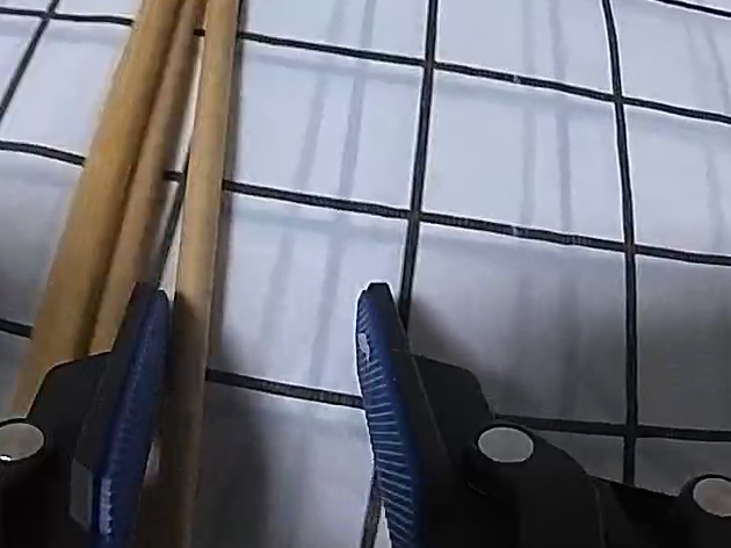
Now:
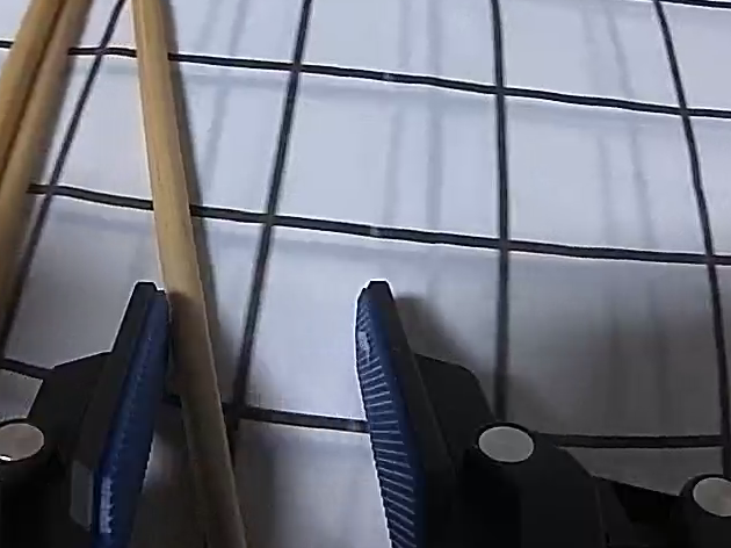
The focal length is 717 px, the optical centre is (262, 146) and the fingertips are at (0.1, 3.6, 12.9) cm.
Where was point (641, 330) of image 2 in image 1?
[712, 330]
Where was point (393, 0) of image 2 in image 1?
[516, 3]
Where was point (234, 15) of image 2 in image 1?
[364, 7]
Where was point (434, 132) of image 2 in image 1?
[562, 136]
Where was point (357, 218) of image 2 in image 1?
[494, 216]
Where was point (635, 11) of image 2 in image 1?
[730, 29]
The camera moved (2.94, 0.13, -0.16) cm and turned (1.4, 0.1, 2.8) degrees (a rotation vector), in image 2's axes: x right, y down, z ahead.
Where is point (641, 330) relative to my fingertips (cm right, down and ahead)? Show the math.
In image 1: (712, 330)
Lens distortion: too large to triangulate
Depth ≈ 12.3 cm
Right of the camera ≈ 7.4 cm
Down from the camera ≈ 3.6 cm
Offset = (right, down, depth) − fingertips = (7.4, 3.6, 12.3) − (0.1, 3.6, 12.9) = (7.3, 0.0, -0.6) cm
Between the fingers? no
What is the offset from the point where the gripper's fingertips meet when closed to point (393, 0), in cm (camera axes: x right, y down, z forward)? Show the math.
In image 1: (516, 3)
Lens distortion: too large to triangulate
Depth ≈ 17.5 cm
Right of the camera ≈ 3.3 cm
Down from the camera ≈ -3.7 cm
Offset = (right, down, depth) − fingertips = (3.3, -3.7, 17.5) − (0.1, 3.6, 12.9) = (3.2, -7.3, 4.6) cm
Between the fingers? no
